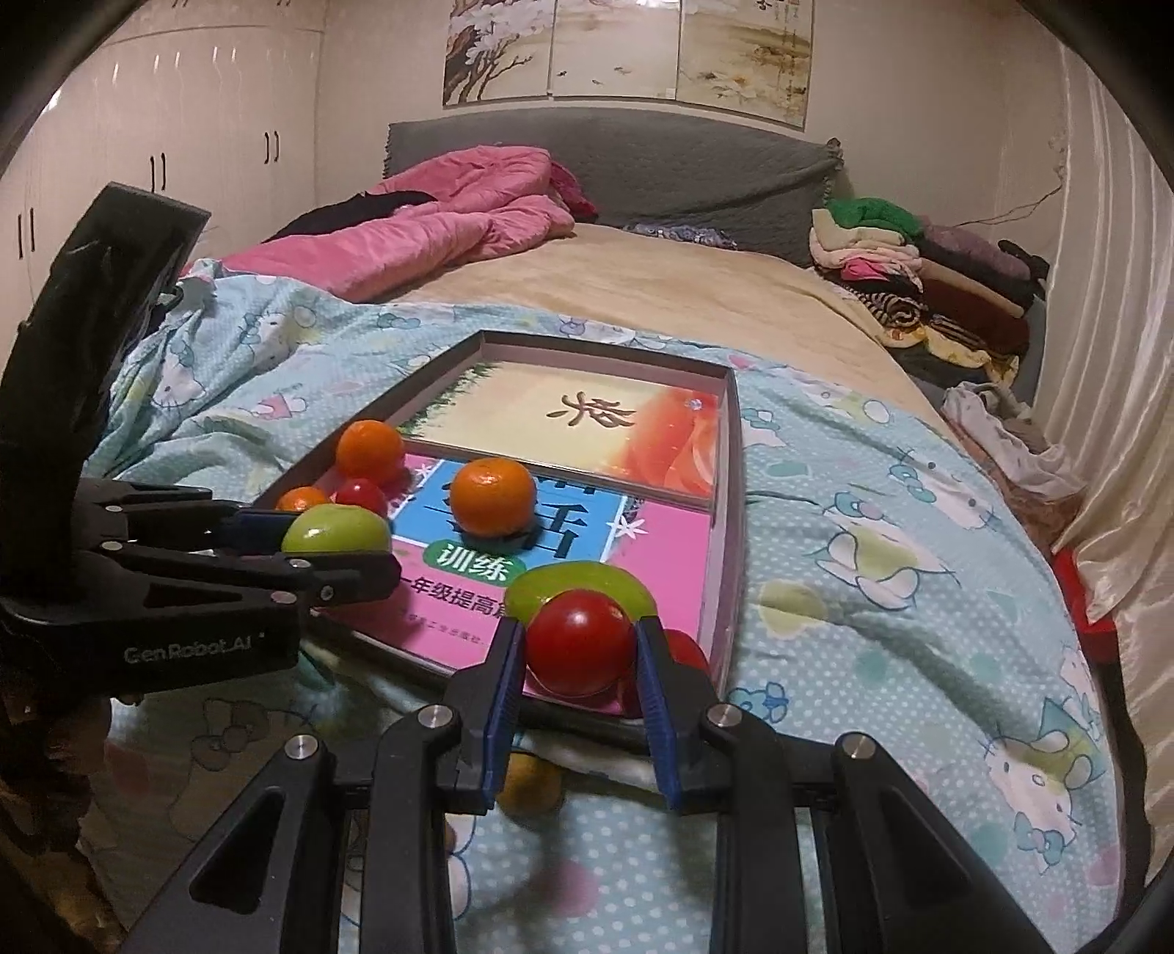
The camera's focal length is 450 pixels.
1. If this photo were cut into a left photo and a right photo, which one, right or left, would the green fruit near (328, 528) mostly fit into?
left
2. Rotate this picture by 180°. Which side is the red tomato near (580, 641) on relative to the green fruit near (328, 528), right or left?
left
